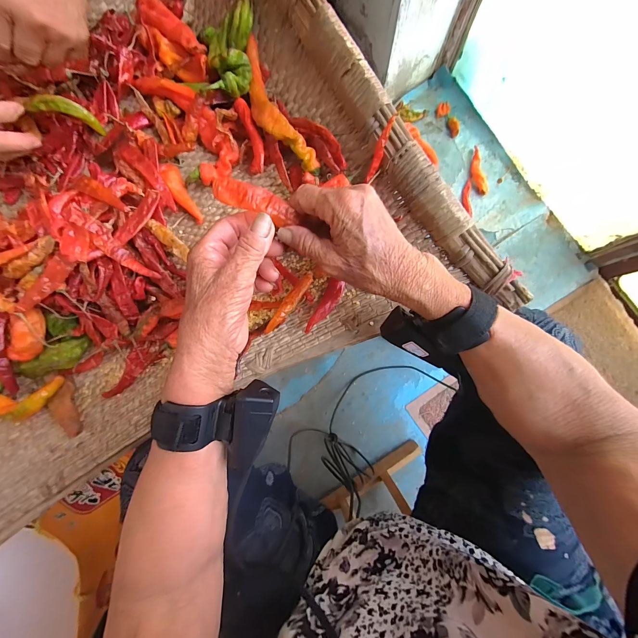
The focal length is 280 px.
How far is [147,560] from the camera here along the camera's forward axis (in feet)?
0.670

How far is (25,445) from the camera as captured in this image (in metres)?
0.308

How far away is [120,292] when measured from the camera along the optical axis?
12.25 inches

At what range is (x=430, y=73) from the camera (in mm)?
778

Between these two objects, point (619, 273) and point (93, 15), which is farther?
point (619, 273)

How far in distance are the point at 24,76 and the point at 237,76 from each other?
295mm

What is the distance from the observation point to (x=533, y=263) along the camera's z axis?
29.16 inches

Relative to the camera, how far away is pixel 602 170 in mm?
708

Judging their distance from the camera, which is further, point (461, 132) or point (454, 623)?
point (461, 132)

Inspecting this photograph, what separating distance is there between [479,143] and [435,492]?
87.5cm

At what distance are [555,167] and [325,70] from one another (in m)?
0.857

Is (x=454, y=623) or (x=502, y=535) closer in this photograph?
(x=454, y=623)

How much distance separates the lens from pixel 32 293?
11.20 inches

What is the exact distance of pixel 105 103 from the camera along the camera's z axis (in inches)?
14.55

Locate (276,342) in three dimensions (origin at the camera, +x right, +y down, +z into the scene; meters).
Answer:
(-0.048, 0.027, 0.321)

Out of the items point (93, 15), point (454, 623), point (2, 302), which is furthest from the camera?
point (93, 15)

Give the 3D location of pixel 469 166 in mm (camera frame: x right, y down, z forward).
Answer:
(416, -421, 775)

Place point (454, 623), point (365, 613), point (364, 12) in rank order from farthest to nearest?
1. point (364, 12)
2. point (365, 613)
3. point (454, 623)

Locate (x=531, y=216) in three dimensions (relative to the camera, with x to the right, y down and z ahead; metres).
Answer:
(0.569, -0.275, 0.753)

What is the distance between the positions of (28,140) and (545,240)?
1.020m

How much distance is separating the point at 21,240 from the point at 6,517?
0.910 ft

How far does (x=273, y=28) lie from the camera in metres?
0.334

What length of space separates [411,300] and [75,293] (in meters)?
0.347
